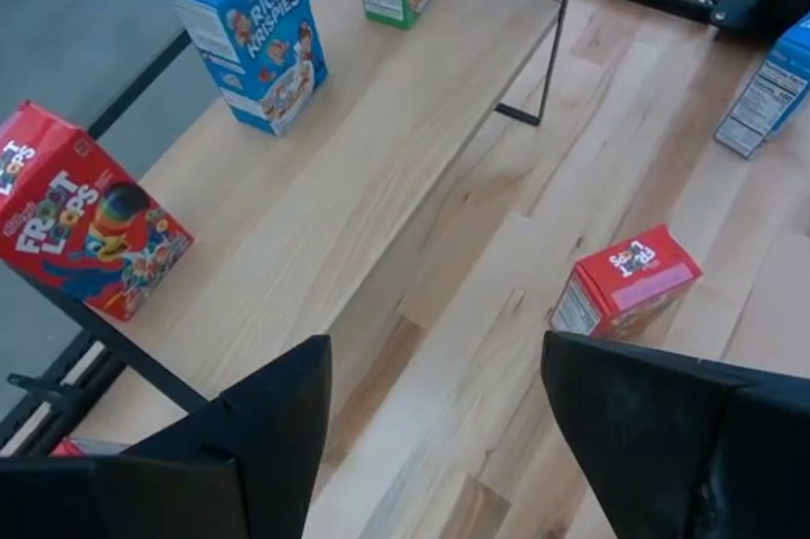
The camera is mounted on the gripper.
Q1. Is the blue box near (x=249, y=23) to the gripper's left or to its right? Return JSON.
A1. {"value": "left"}

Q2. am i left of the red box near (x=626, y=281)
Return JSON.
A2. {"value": true}

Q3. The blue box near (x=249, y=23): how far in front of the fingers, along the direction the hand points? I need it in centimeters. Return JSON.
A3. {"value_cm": 24.3}

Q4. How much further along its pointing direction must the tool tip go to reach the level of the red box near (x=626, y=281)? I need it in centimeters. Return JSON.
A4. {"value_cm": 21.2}

